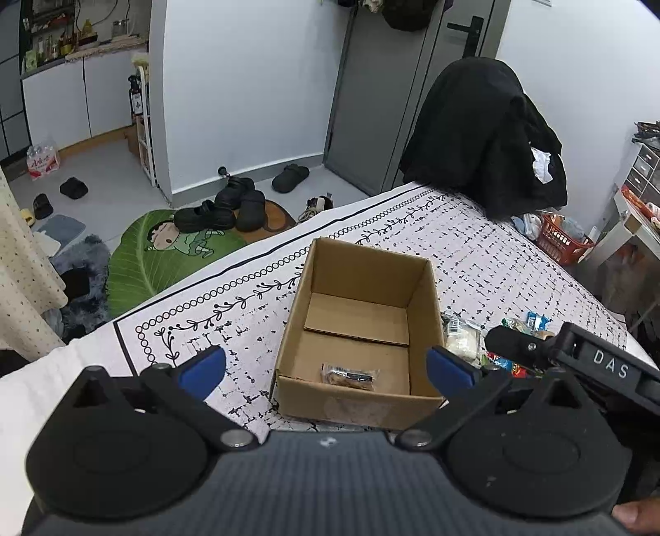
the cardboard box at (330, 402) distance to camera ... 0.26 meters
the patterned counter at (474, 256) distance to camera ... 0.55 meters
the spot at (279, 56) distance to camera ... 1.10 meters
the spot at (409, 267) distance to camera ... 0.39 meters
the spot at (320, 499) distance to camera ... 0.04 meters
